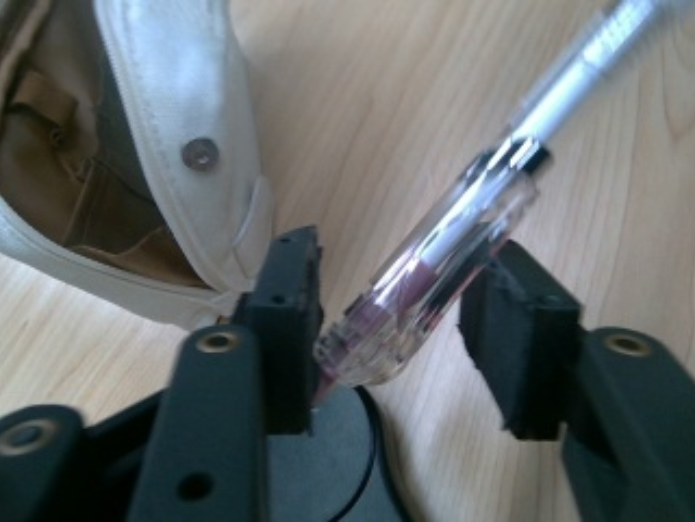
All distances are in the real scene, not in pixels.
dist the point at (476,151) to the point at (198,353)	6 inches.
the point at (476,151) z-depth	7 inches.
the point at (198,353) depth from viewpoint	3 inches.
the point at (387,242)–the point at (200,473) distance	6 inches.
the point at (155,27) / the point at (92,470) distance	4 inches.
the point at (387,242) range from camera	7 inches.
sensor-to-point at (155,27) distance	5 inches.
